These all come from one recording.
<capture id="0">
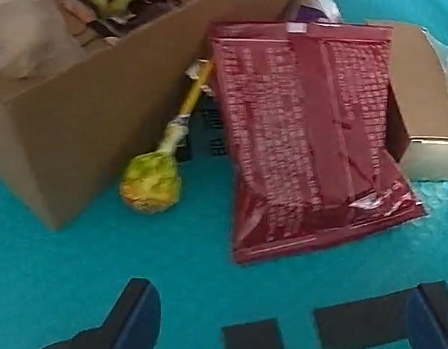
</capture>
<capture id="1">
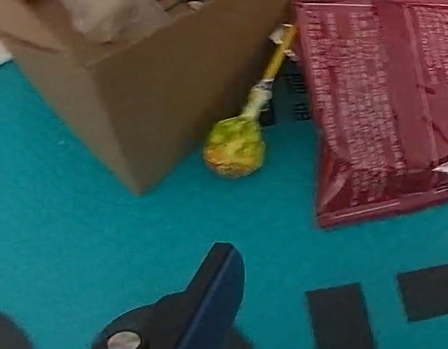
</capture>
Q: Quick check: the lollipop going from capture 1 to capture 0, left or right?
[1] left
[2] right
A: 1
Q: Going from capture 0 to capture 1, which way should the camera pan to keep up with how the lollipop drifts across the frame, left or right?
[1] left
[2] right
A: 2
